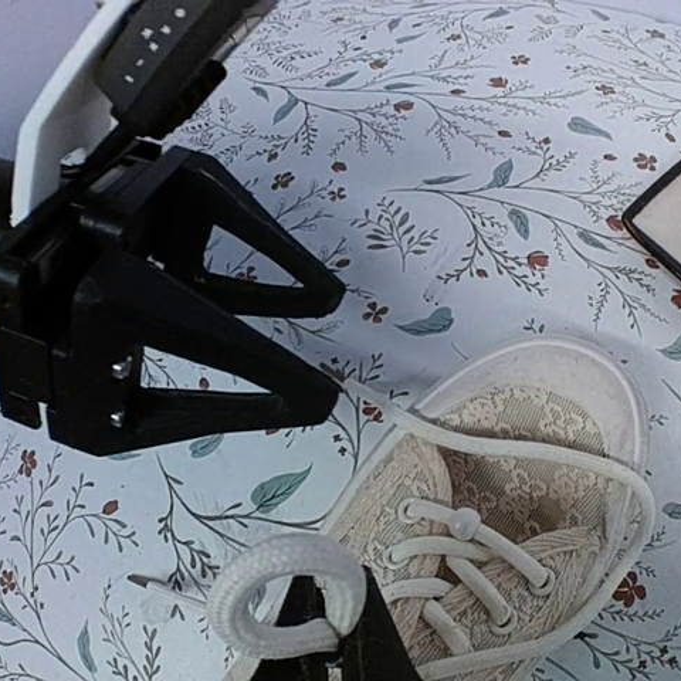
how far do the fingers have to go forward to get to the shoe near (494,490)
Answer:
Looks like 5.3 centimeters.
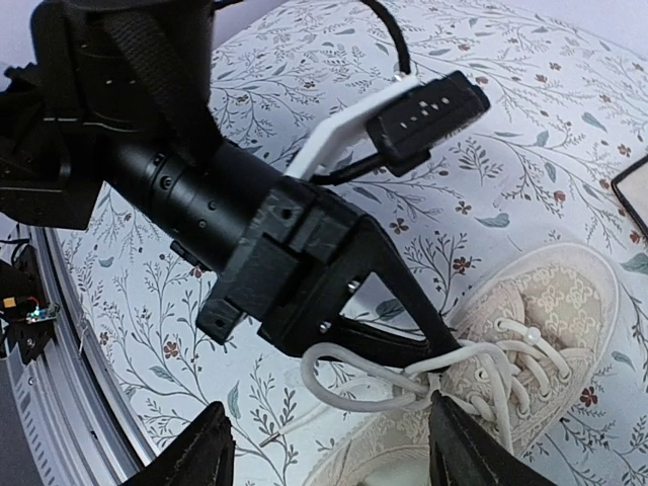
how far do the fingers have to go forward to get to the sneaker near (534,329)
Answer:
Looks like 5.6 centimeters.
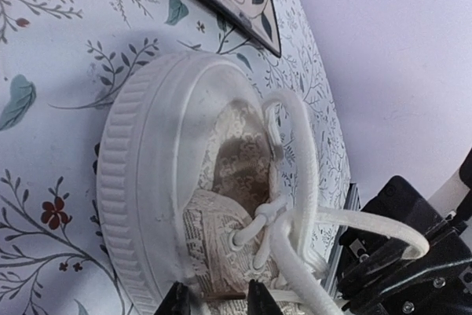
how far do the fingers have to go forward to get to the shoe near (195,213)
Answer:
Looks like 1.4 centimeters.
